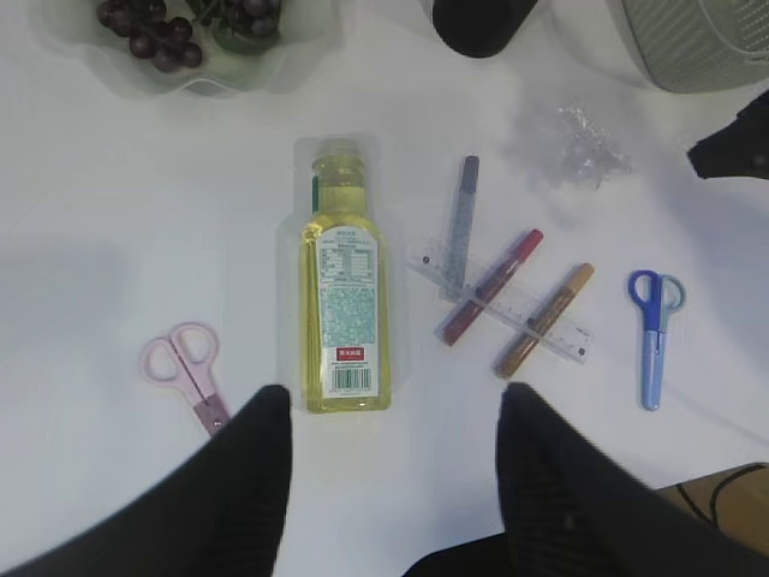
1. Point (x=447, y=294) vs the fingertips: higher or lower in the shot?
In the shot, point (x=447, y=294) appears higher than the fingertips.
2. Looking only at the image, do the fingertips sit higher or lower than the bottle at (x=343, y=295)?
In the image, the fingertips appear lower than the bottle at (x=343, y=295).
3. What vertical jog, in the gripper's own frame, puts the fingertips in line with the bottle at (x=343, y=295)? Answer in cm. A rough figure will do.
The gripper should go 9 centimeters down.
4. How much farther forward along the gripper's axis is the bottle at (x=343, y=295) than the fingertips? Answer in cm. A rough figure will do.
Still 27 centimeters.
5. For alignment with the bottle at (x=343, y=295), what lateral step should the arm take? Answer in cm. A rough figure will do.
Around 3 centimeters left.
